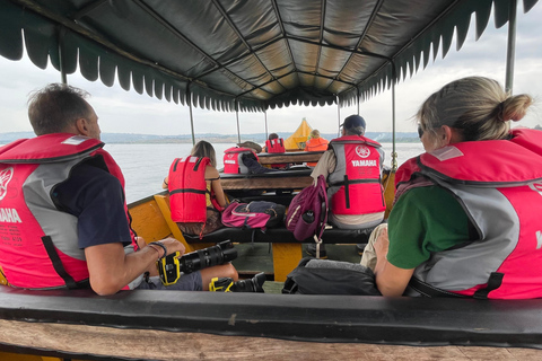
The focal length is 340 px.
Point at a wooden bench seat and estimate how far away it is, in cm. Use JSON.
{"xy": [272, 235], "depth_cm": 196.7}
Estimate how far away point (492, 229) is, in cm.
83.0
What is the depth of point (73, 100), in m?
1.106
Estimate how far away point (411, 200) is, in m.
0.887
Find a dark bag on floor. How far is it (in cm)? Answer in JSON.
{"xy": [330, 279], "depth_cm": 108.4}
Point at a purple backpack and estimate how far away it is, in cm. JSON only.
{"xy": [308, 211], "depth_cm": 180.8}
